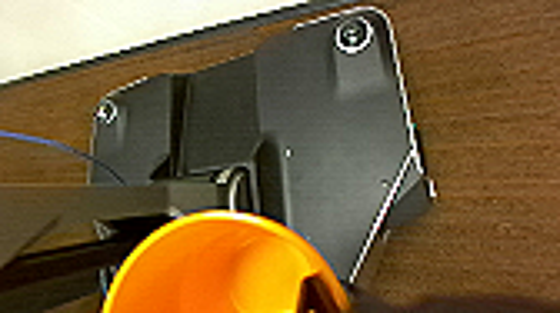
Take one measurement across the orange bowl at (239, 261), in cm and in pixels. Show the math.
Physical size: about 9.2 cm
Edges: (125, 261), (325, 261)
Size in the image = 325 - 125 = 200 px
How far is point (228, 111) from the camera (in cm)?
57.8
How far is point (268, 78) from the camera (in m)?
0.511
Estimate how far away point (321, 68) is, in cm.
47.7
